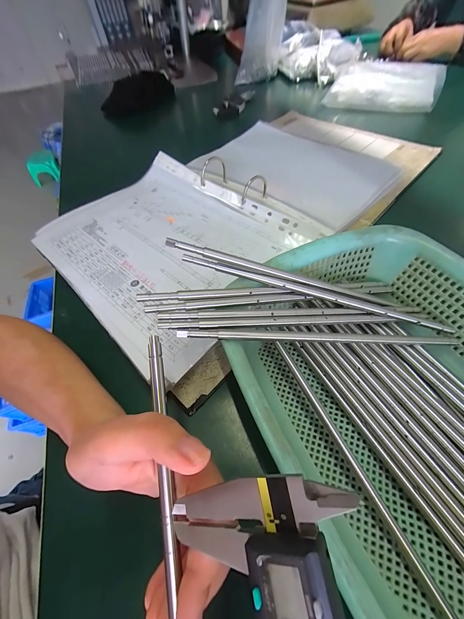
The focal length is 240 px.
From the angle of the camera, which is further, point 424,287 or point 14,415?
point 14,415

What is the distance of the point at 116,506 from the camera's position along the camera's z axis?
1.143 ft

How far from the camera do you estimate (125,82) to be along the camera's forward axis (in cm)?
61.1

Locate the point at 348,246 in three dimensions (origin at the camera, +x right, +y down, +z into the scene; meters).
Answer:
(0.114, -0.062, 0.236)

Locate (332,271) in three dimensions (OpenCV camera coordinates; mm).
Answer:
(106, -40, 256)

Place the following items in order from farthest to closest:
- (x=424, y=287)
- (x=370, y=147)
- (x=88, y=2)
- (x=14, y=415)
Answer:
(x=88, y=2) → (x=14, y=415) → (x=370, y=147) → (x=424, y=287)

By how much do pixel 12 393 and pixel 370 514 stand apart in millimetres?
292

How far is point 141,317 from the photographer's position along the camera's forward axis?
9.91 inches

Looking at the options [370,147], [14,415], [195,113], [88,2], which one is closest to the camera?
[370,147]

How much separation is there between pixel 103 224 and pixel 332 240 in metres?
0.298

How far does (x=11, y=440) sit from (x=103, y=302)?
1009 millimetres

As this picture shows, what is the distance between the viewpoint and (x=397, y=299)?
0.870 feet

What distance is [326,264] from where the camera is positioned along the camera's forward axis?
0.801ft

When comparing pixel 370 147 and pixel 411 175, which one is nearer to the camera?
pixel 411 175

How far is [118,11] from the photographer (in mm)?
1412

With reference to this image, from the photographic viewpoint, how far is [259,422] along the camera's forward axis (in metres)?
0.149

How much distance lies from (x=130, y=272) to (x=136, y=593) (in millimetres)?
395

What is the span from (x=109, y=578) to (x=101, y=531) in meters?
0.050

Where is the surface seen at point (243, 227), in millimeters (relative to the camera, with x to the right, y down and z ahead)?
(16, -107, 319)

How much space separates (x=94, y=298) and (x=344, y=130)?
0.588 meters

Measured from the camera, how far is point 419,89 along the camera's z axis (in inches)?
19.95

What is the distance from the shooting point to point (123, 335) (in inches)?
9.45

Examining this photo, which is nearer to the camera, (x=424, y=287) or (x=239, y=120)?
(x=424, y=287)
